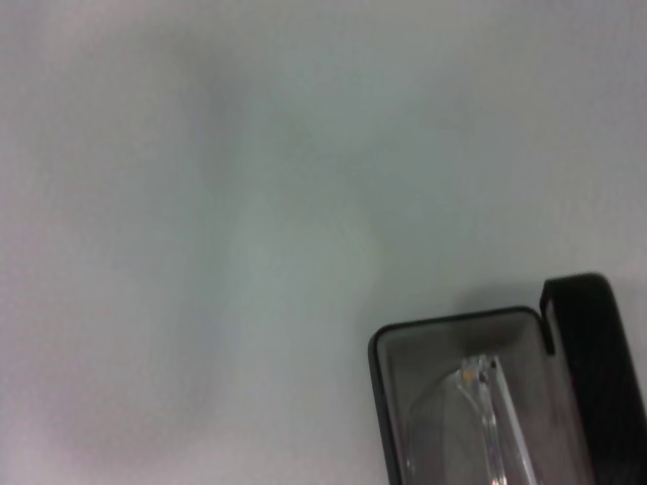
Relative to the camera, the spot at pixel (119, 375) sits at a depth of 24.2 cm.
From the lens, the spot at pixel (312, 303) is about 25.7 cm away.
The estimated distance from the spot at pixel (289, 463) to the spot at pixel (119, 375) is 7.5 cm.
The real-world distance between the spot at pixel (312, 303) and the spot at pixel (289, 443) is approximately 5.6 cm.
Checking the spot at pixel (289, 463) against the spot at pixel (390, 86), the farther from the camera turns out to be the spot at pixel (390, 86).
